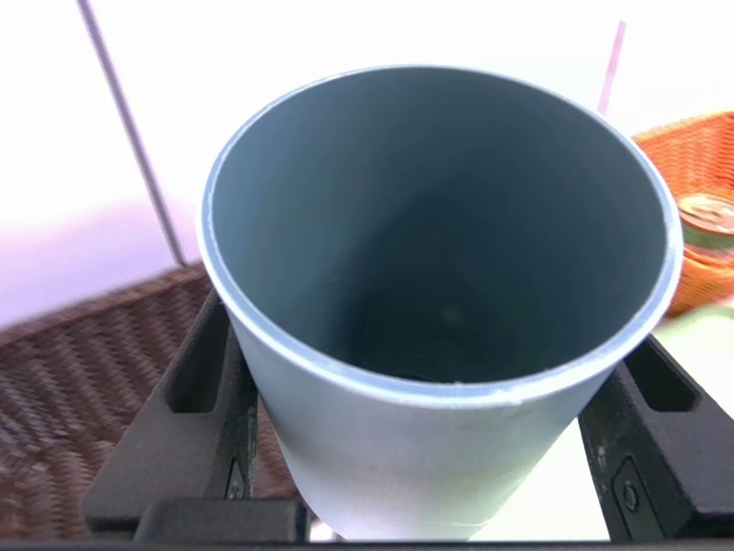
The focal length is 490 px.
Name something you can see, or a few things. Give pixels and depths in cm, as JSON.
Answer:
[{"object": "blue cup", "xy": [440, 443], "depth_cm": 6.2}]

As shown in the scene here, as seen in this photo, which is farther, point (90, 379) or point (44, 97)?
point (90, 379)

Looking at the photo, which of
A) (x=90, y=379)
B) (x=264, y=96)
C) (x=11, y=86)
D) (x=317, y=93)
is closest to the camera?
(x=317, y=93)

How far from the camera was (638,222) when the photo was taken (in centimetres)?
7.8

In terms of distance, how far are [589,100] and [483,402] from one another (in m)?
0.485

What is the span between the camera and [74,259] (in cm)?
30.8

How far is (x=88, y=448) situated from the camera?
0.346 metres

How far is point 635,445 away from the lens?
0.266ft

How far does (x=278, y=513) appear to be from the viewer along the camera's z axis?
0.207ft

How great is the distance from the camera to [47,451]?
13.24 inches

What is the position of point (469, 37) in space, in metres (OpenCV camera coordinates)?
(0.076, -0.174, 0.361)

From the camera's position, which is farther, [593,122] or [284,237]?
[284,237]

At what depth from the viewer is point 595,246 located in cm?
9.2

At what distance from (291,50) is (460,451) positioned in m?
0.294

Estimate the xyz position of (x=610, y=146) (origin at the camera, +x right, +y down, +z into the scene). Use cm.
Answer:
(4.2, -2.2, 8.4)

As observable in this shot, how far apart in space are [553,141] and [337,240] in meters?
0.055

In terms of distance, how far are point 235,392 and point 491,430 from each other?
47 mm

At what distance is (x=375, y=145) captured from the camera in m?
0.109
